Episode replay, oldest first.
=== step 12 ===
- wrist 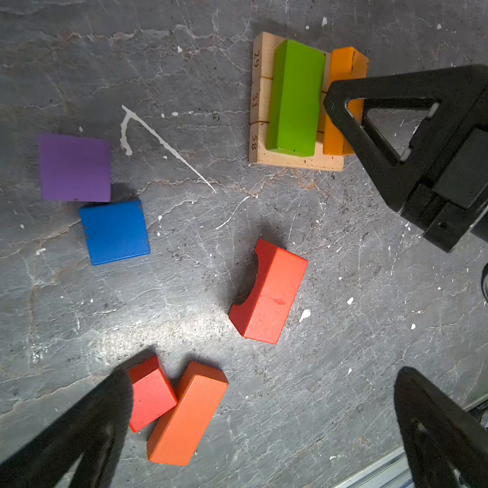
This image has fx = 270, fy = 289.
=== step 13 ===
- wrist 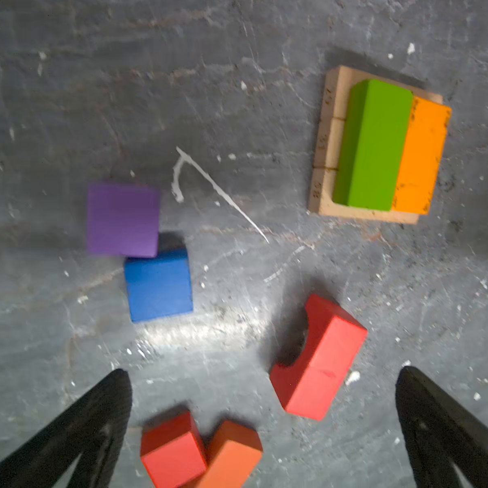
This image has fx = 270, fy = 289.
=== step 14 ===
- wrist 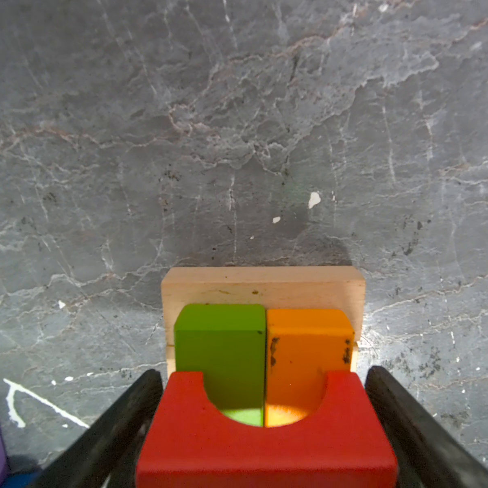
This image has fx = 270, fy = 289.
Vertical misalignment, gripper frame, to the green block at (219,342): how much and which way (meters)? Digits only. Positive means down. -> -0.019
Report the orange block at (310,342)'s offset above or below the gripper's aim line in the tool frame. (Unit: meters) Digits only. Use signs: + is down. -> -0.018
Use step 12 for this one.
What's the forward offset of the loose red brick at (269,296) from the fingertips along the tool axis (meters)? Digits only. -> 0.085
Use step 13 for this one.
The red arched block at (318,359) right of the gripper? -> Yes
